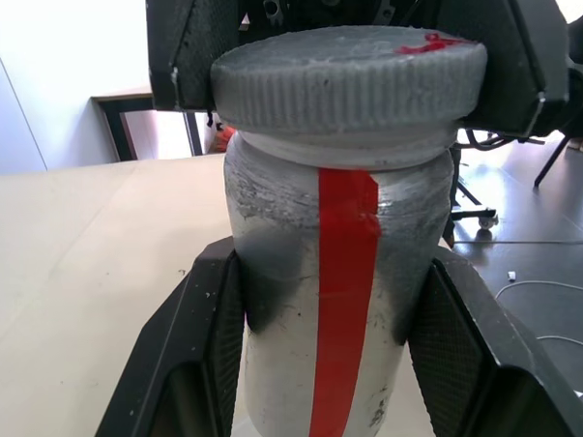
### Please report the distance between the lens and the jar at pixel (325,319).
7.2 cm

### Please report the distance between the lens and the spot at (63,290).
36.5 cm

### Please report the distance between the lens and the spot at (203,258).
7.8 cm

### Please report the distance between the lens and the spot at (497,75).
6.1 cm

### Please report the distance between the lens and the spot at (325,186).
6.0 cm

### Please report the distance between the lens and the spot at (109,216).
50.5 cm

